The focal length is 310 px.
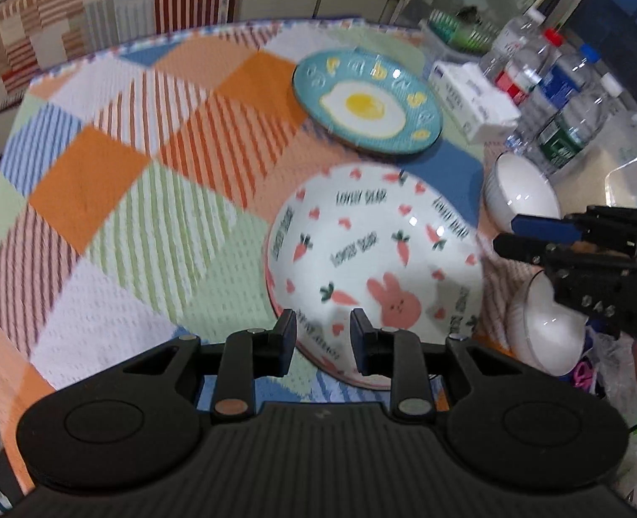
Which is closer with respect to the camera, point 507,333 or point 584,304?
point 584,304

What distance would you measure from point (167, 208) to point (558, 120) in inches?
19.32

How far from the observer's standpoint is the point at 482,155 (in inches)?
15.52

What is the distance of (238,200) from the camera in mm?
287

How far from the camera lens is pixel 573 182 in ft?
1.030

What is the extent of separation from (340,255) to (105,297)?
211 mm

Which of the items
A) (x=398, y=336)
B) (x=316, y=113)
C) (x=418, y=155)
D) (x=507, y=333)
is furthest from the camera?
(x=418, y=155)

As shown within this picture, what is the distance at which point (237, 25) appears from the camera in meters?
0.399

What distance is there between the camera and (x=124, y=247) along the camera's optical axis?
245 mm

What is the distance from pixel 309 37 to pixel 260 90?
6.79 inches

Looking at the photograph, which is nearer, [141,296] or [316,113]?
[141,296]

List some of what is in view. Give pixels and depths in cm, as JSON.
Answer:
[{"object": "bottles", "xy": [569, 110], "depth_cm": 28.1}, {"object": "rabbit plate", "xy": [372, 253], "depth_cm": 27.3}]

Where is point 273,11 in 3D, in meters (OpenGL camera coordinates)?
(-0.181, 0.964, -0.941)

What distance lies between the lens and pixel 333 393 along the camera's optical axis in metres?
0.243

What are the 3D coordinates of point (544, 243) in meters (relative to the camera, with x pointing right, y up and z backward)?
(0.147, 0.008, -0.166)

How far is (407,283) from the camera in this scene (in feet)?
0.882

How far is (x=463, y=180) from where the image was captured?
0.365 m

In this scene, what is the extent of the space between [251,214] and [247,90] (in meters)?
0.179
